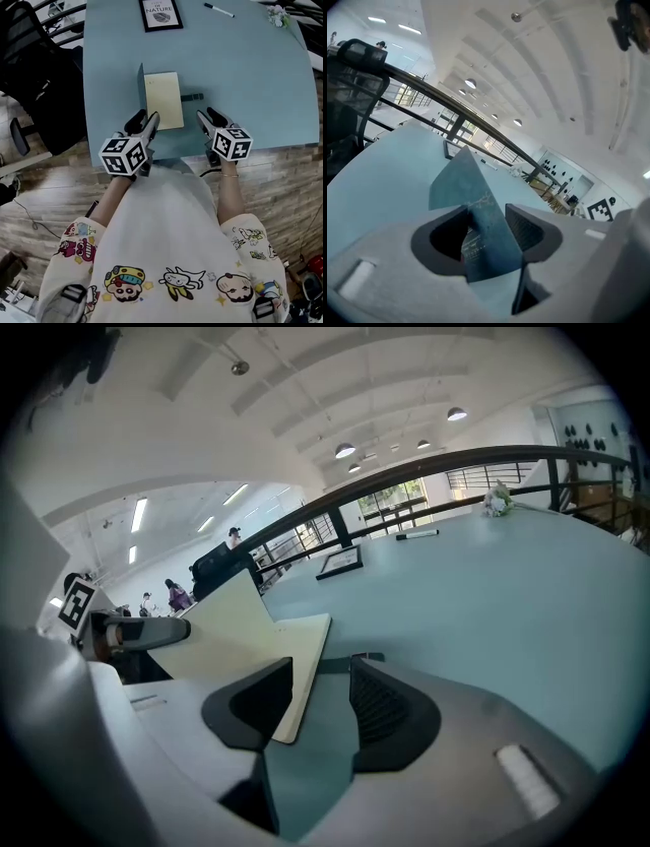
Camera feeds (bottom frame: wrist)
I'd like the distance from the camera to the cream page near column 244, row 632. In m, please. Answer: 0.19 m
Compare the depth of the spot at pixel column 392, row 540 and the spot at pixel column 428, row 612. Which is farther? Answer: The spot at pixel column 392, row 540
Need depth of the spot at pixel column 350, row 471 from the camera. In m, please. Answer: 5.26 m
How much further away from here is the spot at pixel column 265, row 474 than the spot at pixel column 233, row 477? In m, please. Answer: 0.72 m
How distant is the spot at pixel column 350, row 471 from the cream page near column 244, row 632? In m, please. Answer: 6.91 m
